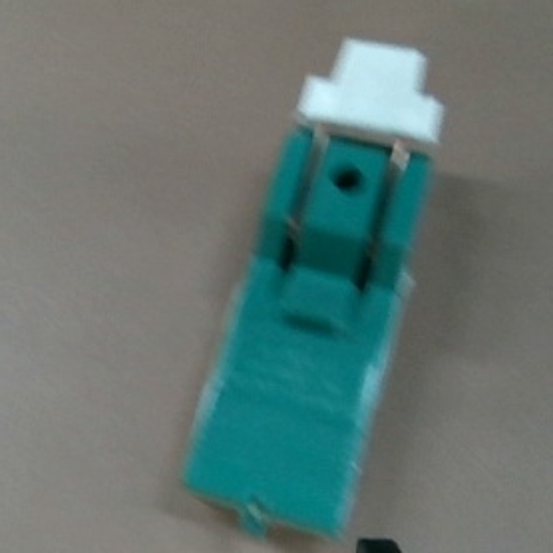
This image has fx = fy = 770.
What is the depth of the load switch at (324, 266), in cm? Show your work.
Physical size ≈ 14.6 cm
Opposite edges: (255, 535), (382, 44)
Size in the image = √((382 − 255)² + (535 − 44)²) = 507 px
Depth = focal length × physical size / size in the image = 770 × 14.6 / 507 = 22.2 cm
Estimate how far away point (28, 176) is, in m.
0.284
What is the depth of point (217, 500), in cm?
21.0
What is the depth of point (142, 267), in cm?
26.5
